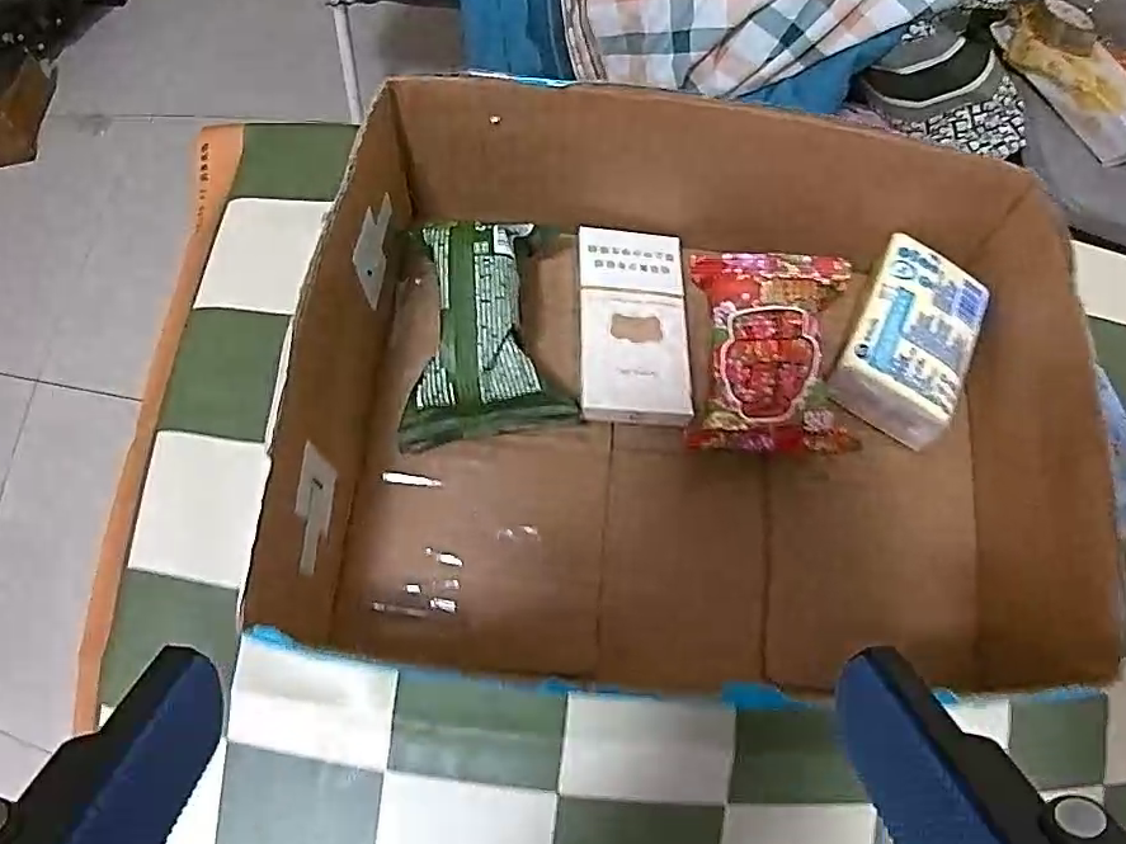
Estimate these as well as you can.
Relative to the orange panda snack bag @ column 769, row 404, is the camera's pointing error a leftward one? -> yes
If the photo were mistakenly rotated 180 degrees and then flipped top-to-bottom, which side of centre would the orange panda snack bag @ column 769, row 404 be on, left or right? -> left
